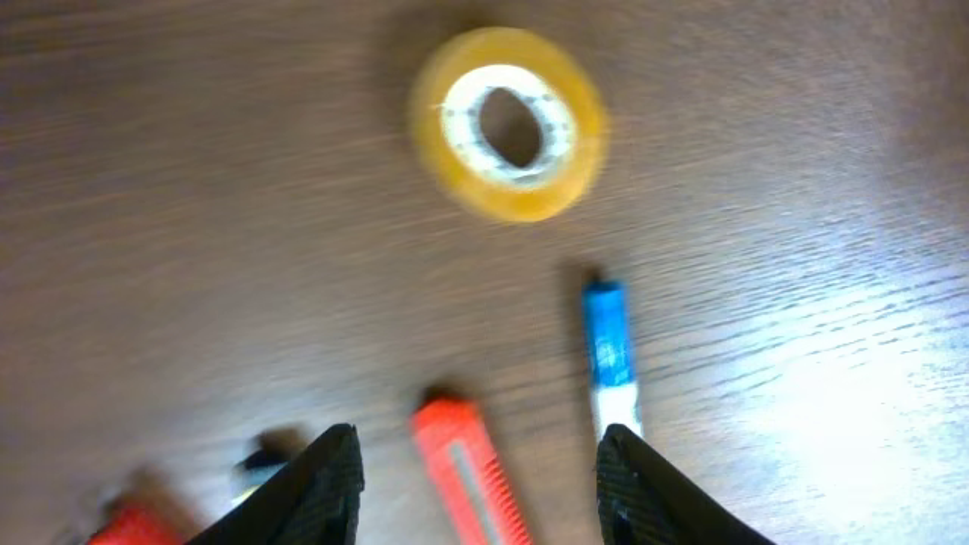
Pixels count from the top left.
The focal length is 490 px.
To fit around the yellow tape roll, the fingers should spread 6.0 cm.
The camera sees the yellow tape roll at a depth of 14.0 cm.
